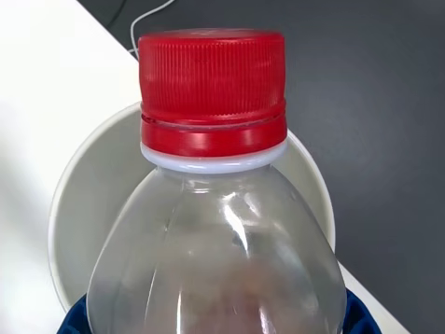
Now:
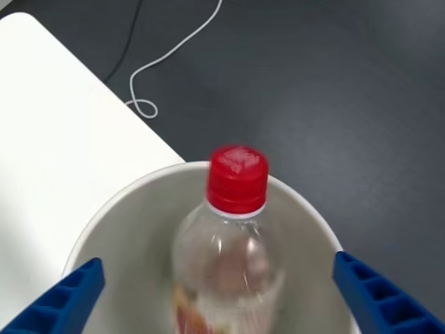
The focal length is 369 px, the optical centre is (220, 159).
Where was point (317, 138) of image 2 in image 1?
[320, 92]
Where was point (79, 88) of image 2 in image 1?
[76, 26]
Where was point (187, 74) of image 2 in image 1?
[190, 22]
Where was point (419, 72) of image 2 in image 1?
[430, 26]
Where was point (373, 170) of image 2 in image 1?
[375, 125]
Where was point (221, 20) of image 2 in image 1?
out of view
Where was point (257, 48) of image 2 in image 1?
out of view
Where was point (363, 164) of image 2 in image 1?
[365, 120]
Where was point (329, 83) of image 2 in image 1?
[336, 35]
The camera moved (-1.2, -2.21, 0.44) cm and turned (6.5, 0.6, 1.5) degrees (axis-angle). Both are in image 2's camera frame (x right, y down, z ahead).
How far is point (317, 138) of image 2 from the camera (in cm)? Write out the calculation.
Match in image 1: (320, 92)
Lens distortion: small
Without the rotation = (320, 92) rotated by (-6.5, -0.6, -1.5) degrees = (313, 132)
Parallax in y = 132 - 138 = -6 px, too small to triangulate
Depth by eye ≈ 131.0 cm
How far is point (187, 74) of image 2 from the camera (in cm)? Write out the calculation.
Match in image 1: (190, 22)
Lens distortion: small
Without the rotation = (190, 22) rotated by (-6.5, -0.6, -1.5) degrees = (184, 69)
Parallax in y = 69 - 74 = -5 px, too small to triangulate
Depth by eye ≈ 142.4 cm
